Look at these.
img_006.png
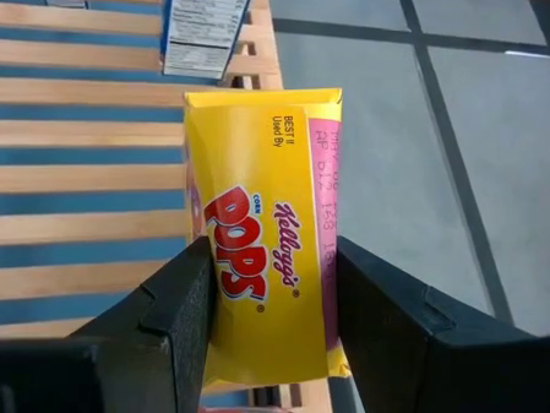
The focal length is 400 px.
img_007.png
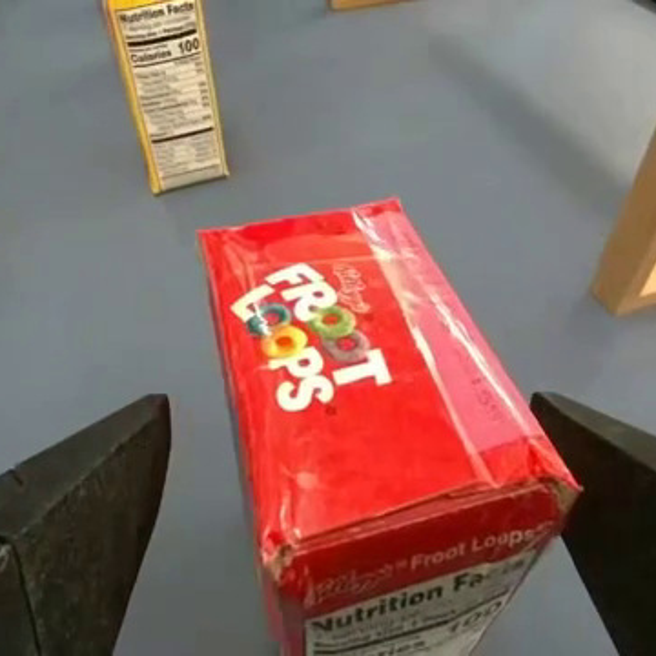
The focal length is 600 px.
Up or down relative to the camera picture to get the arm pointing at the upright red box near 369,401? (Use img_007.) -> up
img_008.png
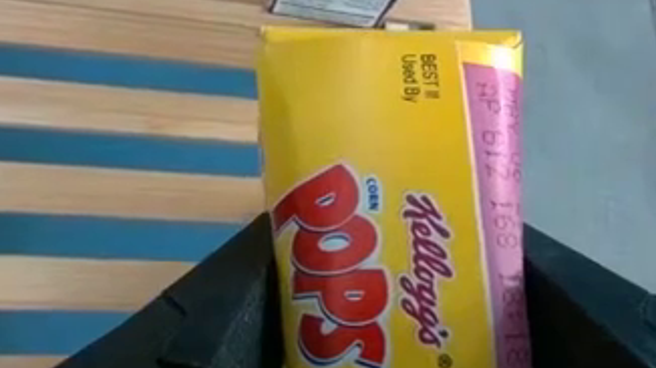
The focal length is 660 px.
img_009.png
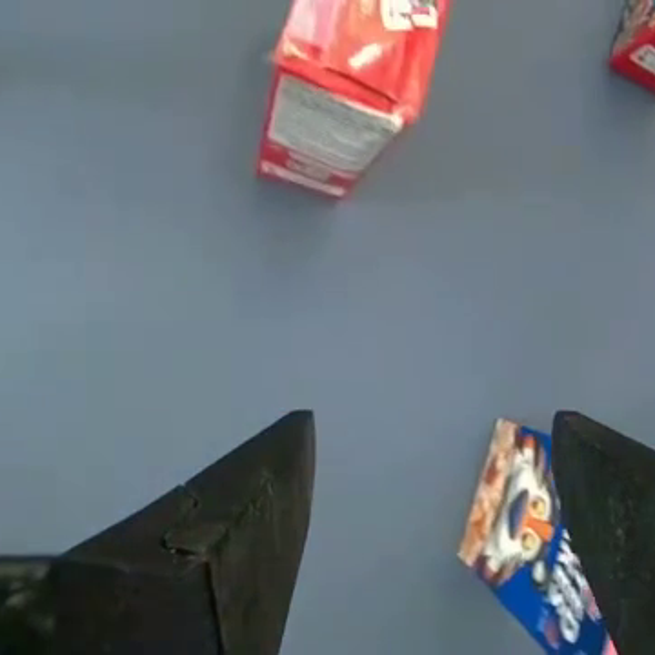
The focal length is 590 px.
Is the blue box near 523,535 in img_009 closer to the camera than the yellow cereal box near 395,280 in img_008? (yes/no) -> no
